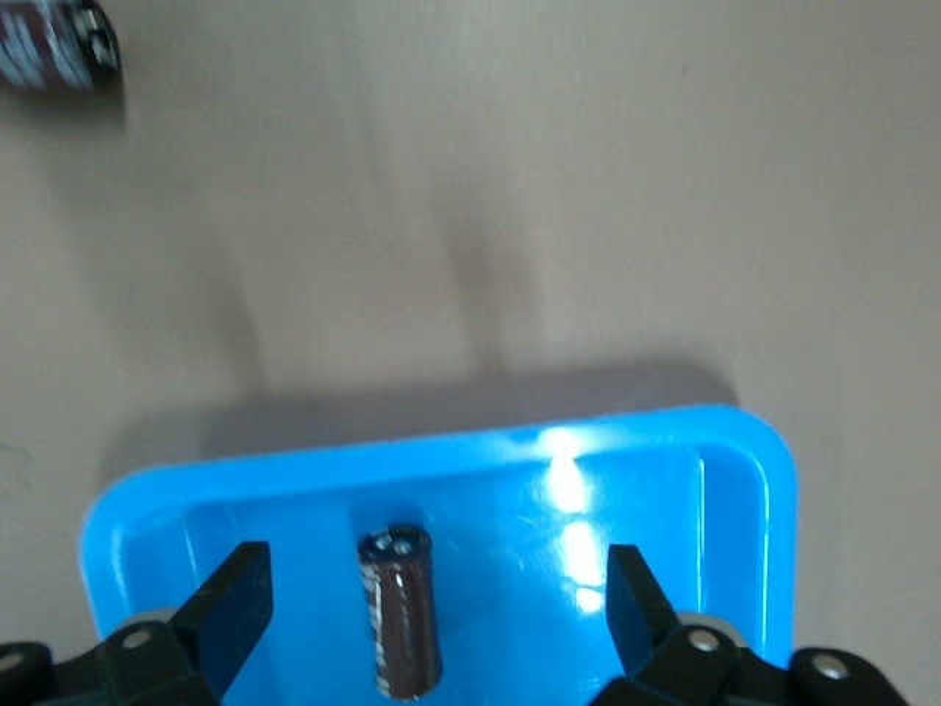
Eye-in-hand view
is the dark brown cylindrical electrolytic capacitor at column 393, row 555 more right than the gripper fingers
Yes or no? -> No
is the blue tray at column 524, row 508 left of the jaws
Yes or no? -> No
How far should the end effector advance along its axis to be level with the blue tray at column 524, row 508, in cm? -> ~7.5 centimeters
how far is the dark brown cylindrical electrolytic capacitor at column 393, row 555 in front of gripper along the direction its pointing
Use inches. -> ~2.0 inches
